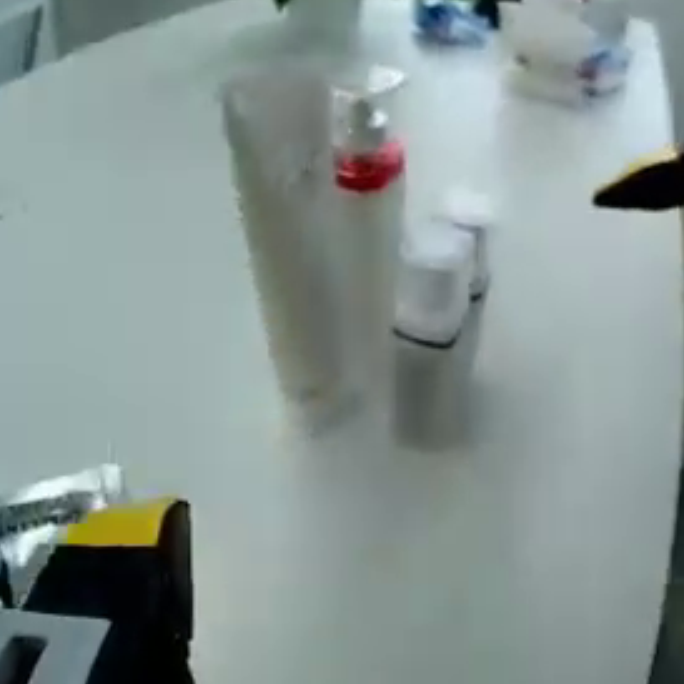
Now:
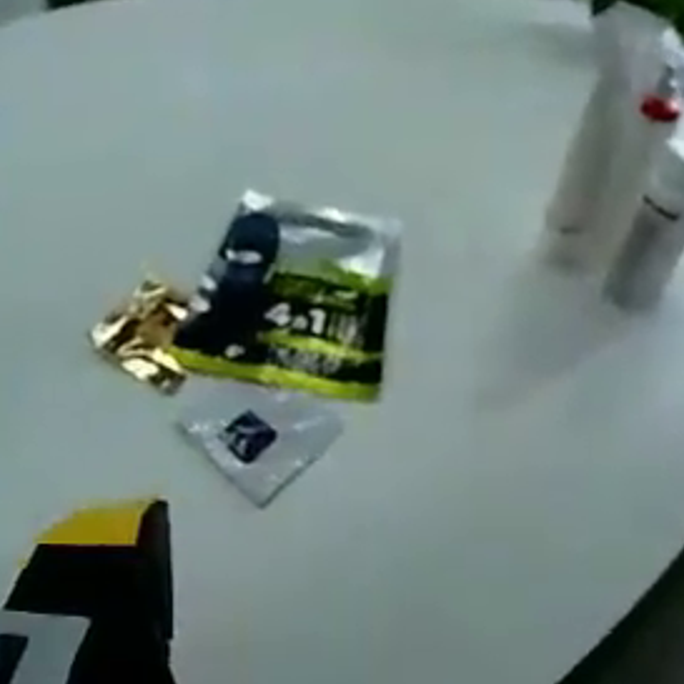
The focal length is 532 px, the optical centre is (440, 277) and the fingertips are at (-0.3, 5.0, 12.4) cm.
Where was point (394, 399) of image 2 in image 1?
out of view
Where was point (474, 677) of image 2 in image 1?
out of view
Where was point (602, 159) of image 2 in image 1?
[313, 290]
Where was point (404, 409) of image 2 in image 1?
out of view
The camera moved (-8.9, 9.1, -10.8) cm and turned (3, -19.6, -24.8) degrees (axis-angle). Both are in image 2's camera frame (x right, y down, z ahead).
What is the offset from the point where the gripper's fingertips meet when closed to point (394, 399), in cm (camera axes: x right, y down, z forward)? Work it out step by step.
In image 1: out of view, so can't triangulate
Estimated depth ≈ 27.2 cm
Right of the camera ≈ -2.4 cm
Down from the camera ≈ 6.4 cm
From the fingertips = (right, down, depth) - fingertips = (-2.4, 6.4, 27.2) - (-0.3, 5.0, 12.4) = (-2.1, 1.4, 14.8) cm
Between the fingers? no
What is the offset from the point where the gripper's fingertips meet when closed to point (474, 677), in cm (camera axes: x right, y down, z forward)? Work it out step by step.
In image 1: out of view, so can't triangulate
Estimated depth ≈ 16.9 cm
Right of the camera ≈ 1.4 cm
Down from the camera ≈ 16.1 cm
From the fingertips = (right, down, depth) - fingertips = (1.4, 16.1, 16.9) - (-0.3, 5.0, 12.4) = (1.7, 11.1, 4.5) cm
Between the fingers? no
